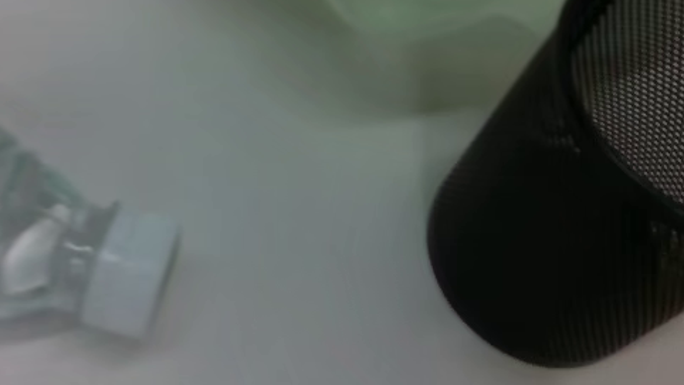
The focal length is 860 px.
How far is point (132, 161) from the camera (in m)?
0.277
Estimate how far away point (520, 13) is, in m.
0.341
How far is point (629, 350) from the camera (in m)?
0.281
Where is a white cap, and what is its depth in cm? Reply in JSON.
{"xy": [119, 303], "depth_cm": 22.3}
